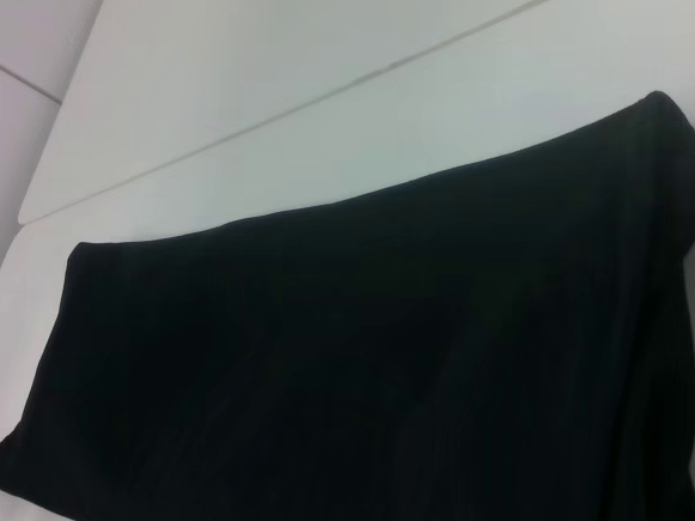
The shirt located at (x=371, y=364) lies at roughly 0.354 meters from the camera.
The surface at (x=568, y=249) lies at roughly 0.299 meters from the camera.
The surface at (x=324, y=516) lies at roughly 0.336 meters from the camera.
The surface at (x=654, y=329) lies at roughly 0.259 meters from the camera.
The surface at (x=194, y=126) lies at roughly 0.622 meters from the camera.
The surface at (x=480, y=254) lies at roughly 0.333 meters from the camera.
